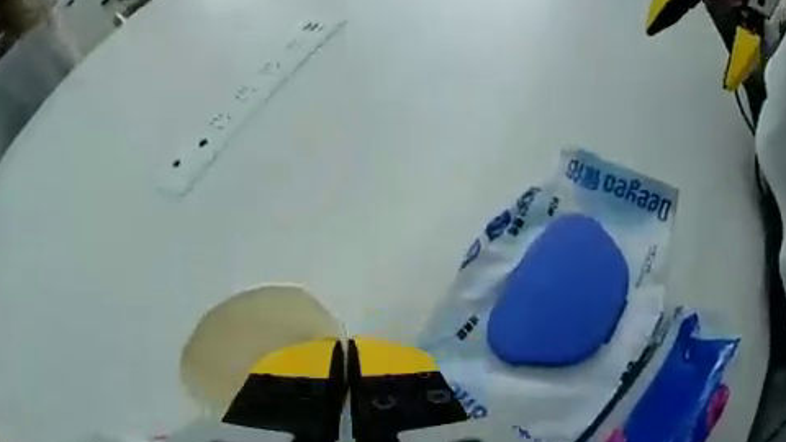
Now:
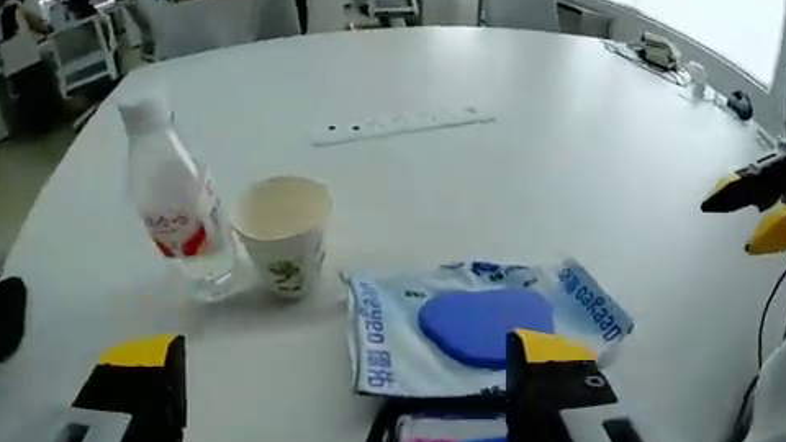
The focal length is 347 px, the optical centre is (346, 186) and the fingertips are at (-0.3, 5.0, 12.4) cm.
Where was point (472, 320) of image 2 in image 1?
[548, 300]
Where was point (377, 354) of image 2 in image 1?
[512, 434]
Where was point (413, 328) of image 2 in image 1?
[500, 369]
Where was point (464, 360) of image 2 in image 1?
[579, 358]
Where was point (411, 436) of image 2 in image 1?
out of view
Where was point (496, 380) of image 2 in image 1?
[623, 351]
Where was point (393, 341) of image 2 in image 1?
[499, 403]
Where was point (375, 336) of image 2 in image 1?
[477, 412]
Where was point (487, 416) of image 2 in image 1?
[629, 380]
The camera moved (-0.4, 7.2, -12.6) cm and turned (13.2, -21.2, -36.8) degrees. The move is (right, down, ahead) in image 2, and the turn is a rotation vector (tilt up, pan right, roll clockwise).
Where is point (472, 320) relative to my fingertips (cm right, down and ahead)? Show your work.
In image 1: (548, 300)
Lens distortion: too large to triangulate
Depth ≈ 22.1 cm
Right of the camera ≈ 8.9 cm
Down from the camera ≈ 9.5 cm
From the fingertips = (right, down, depth) - fingertips = (8.9, 9.5, 22.1) - (-0.3, 5.0, 12.4) = (9.2, 4.5, 9.7) cm
Between the fingers? no
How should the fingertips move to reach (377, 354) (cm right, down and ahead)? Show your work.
In image 1: (512, 434)
Lens distortion: too large to triangulate
Depth ≈ 19.2 cm
Right of the camera ≈ 1.9 cm
Down from the camera ≈ 10.2 cm
From the fingertips = (right, down, depth) - fingertips = (1.9, 10.2, 19.2) - (-0.3, 5.0, 12.4) = (2.2, 5.2, 6.8) cm
Between the fingers? no
